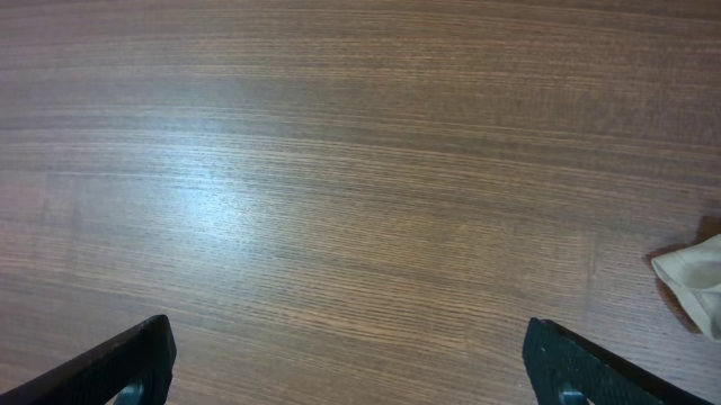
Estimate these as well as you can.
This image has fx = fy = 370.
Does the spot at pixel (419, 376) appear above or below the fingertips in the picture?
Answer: below
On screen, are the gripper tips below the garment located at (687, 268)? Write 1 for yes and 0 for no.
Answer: 1
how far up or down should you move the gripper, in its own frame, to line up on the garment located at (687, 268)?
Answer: down: 66 millimetres
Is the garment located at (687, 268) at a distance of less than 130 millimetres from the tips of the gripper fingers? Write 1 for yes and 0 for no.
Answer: 0
